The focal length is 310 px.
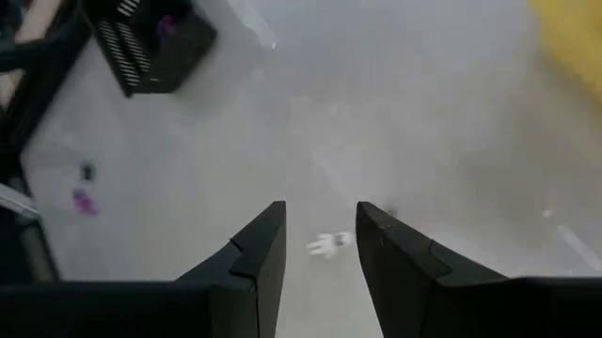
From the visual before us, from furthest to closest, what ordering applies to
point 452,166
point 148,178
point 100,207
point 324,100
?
point 100,207 → point 148,178 → point 324,100 → point 452,166

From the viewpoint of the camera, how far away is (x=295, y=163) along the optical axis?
265 millimetres

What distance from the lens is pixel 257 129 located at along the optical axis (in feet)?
0.936

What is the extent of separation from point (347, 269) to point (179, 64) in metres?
0.249

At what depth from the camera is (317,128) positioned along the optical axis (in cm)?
25.7

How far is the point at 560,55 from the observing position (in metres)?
0.183

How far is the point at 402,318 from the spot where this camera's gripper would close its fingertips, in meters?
0.042

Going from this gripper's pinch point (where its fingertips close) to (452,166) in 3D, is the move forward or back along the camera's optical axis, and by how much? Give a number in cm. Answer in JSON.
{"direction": "forward", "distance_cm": 9.9}

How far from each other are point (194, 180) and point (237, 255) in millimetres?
270

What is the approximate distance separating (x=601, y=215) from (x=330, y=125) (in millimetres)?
177

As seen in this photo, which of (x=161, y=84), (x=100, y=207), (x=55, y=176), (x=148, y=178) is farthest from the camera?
(x=55, y=176)

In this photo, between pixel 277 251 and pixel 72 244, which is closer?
pixel 277 251

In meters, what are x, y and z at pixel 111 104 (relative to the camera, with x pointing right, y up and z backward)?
(-0.243, 0.084, -0.394)

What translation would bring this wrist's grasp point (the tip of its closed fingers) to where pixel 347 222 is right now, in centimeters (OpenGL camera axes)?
(2.7, -2.3, -13.1)

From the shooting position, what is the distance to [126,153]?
1.229 feet

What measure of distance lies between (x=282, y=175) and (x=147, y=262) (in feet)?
0.671

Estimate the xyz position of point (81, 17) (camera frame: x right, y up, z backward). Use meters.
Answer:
(-0.290, 0.202, -0.403)

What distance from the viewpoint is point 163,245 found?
1.107 feet

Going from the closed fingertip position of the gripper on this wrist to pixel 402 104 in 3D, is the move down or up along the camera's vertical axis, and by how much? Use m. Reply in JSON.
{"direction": "up", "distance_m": 0.066}

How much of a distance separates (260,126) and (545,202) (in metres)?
0.219

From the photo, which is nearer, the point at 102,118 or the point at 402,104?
the point at 402,104

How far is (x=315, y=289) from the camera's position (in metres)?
0.251

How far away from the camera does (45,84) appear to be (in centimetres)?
44.5

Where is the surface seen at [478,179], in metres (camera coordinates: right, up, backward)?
(0.118, -0.007, -0.201)

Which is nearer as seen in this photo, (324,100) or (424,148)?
(424,148)

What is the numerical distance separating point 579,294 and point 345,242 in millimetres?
209

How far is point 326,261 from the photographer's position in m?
0.247
